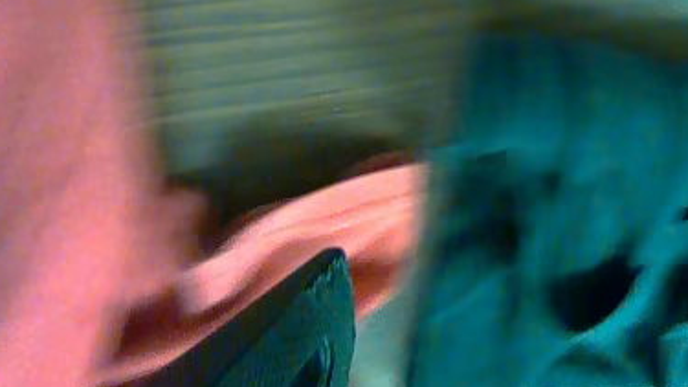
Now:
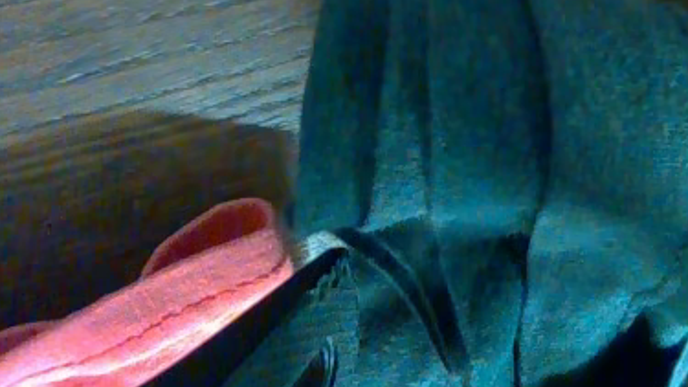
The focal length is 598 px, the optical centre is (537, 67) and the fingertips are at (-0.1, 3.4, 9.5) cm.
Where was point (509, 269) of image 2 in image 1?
[550, 194]
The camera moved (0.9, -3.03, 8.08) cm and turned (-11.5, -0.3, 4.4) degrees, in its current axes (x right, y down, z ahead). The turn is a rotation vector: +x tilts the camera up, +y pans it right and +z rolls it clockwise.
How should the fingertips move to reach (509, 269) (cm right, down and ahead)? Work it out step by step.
Same point in image 1: (550, 194)
Lens distortion: small
Without the rotation = (550, 194) rotated by (11.5, 0.3, -4.4) degrees = (558, 71)
Disparity in y = 71 - 269 = -198 px
Pixels from centre = 71 - 67 = 4 px
Depth = (focal length · move down - pixels from centre · move ahead) / disparity = (598 · (-3.03) - 4 · 8.08) / (-198) = (-1811.94 - 32.32) / (-198) = -1844.26 / (-198) = 9.3 cm
Right of the camera = (x - centre x) · depth / focal length = (509 - 537) · 9.3 / 598 = -0.4 cm
Down from the camera = (y - centre y) · depth / focal length = (269 - 67) · 9.3 / 598 = 3.1 cm
Offset = (right, down, depth) - fingertips = (-0.4, 3.1, 9.3) - (-0.1, 3.4, 9.5) = (-0.3, -0.3, -0.2) cm
Between the fingers? yes
